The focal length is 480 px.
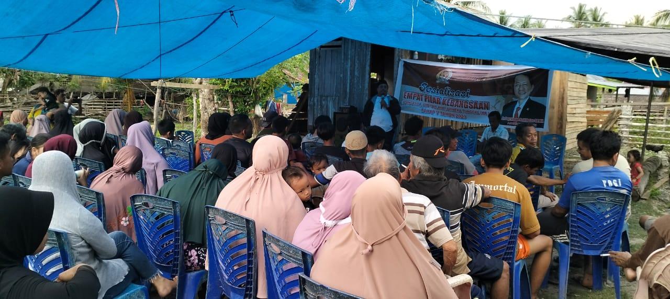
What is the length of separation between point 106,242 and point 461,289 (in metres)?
1.81

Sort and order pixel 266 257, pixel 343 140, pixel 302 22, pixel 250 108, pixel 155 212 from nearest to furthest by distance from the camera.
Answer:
pixel 266 257 < pixel 155 212 < pixel 302 22 < pixel 343 140 < pixel 250 108

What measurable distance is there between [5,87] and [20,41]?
17952 millimetres

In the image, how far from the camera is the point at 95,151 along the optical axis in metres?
4.79

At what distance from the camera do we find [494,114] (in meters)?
6.70

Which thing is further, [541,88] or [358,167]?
[541,88]

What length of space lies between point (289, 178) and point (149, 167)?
2.48 m

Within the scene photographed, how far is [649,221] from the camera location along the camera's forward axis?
323 centimetres

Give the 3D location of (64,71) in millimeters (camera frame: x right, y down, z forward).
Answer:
(-3378, -971, 5938)

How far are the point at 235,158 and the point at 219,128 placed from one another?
79.9 inches

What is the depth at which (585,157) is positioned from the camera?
4574 millimetres

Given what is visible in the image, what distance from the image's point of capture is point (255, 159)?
10.1ft

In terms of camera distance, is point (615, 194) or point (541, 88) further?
point (541, 88)

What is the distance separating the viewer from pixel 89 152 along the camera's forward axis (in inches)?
188

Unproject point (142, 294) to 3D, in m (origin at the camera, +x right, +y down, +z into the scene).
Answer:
(-1.06, 0.80, 2.62)

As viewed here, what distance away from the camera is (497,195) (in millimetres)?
3238

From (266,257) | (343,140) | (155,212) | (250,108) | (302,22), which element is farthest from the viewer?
(250,108)

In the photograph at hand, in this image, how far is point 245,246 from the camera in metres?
2.66

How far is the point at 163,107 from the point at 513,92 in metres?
13.8

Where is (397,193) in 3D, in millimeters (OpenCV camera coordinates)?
(263, 184, 2000)

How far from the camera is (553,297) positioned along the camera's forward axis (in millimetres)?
3814

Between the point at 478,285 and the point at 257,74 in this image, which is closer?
the point at 478,285

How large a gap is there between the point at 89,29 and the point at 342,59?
5.60 m
